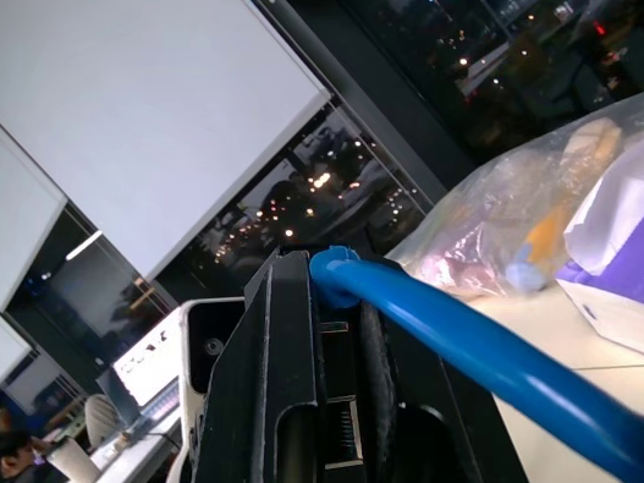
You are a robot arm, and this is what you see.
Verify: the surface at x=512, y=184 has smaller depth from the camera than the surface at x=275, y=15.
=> yes
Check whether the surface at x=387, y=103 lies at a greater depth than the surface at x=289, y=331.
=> yes
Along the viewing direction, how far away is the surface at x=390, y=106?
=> approximately 44.6 in
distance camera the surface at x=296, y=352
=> approximately 2.5 in
